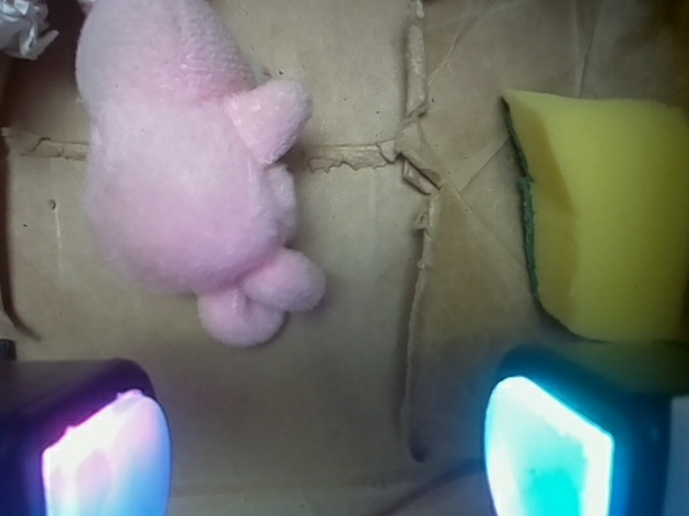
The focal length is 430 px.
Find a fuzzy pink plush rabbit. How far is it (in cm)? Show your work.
Position in the image: (181, 198)
Edge pixels: (90, 139), (305, 121)
Apparent span = √((305 - 90)² + (139 - 121)²) = 216 px
Physical span ≈ 4.0 cm
Depth = focal length × physical span / apparent span = 430 × 4.0 / 216 = 8.0 cm
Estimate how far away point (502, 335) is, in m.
0.12
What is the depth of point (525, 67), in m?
0.11
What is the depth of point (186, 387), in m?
0.11
